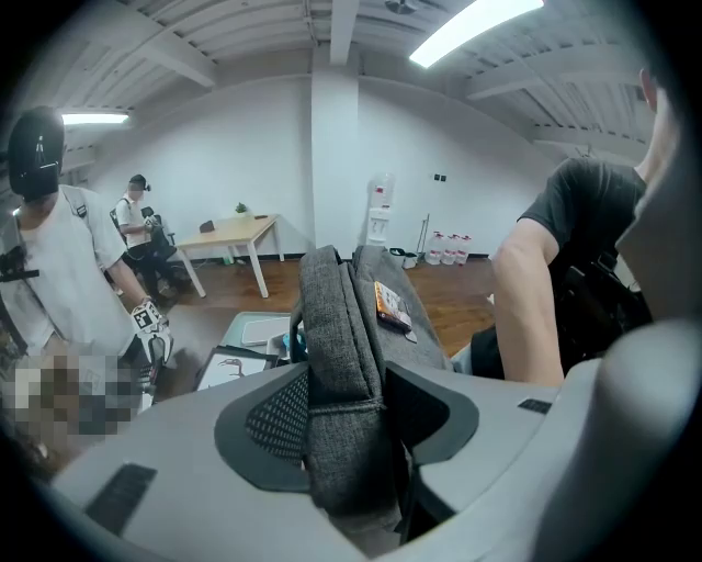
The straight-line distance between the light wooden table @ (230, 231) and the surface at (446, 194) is 3.08 m.
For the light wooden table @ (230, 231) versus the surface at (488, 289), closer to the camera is the light wooden table @ (230, 231).
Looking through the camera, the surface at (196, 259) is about 2.32 m away.
